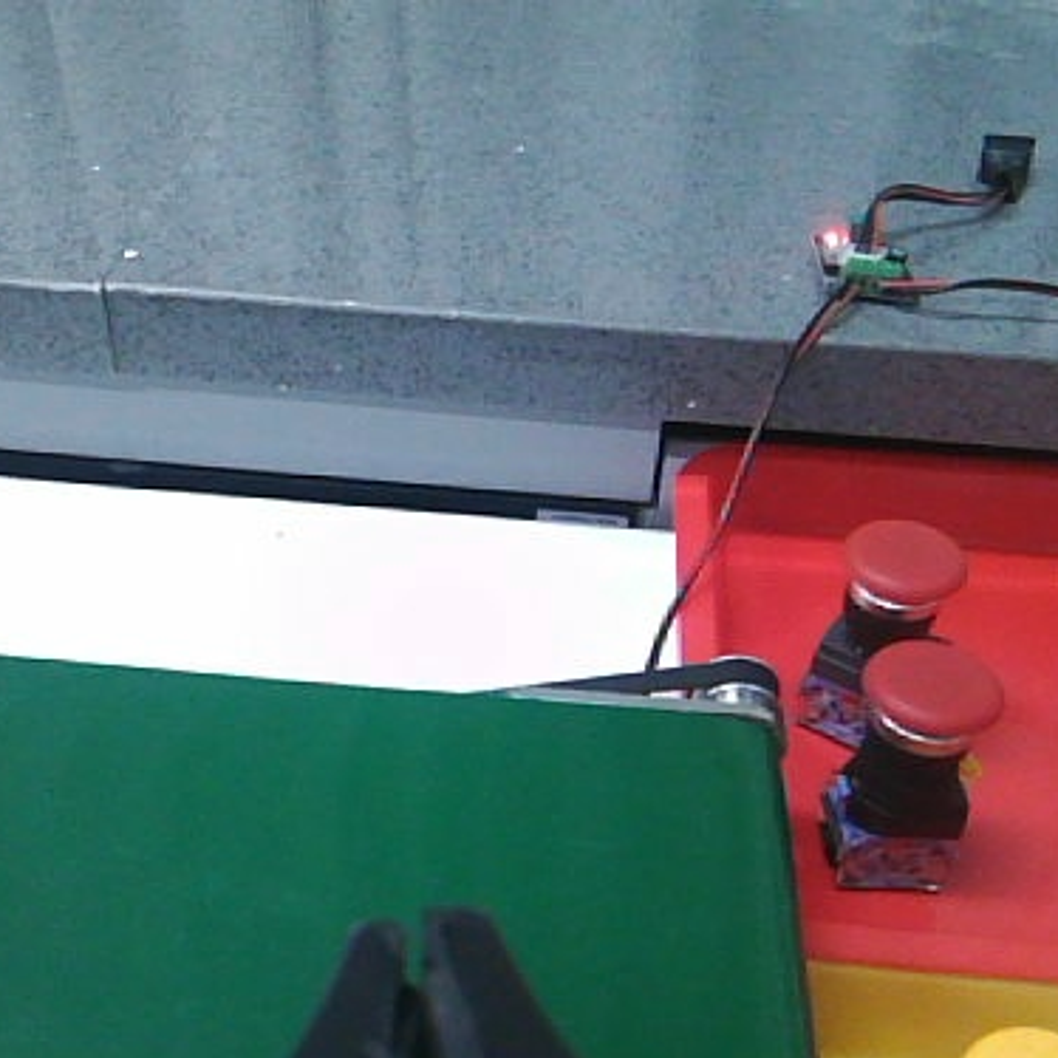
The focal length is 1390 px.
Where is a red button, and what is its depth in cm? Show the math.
Location: (903, 558)
Edge pixels: (847, 564), (966, 564)
Span in pixels = 966 − 847 = 119 px
Real span ≈ 3.6 cm
Depth = focal length × real span ÷ span in pixels = 1390 × 3.6 ÷ 119 = 42.1 cm
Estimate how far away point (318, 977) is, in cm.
32.9
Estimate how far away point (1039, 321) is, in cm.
52.1
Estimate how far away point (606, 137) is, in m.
0.66
